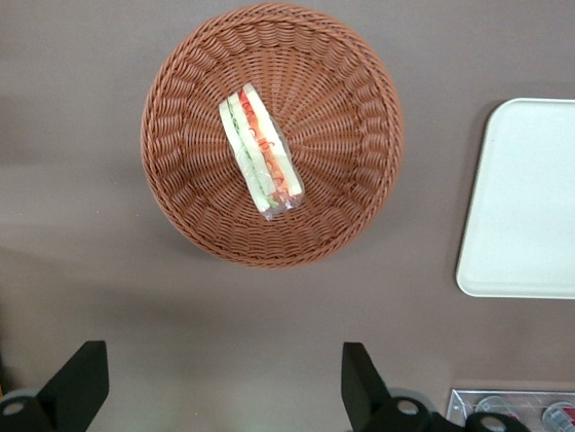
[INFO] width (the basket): 11.4 in
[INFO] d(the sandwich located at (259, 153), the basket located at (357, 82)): 5.8 in
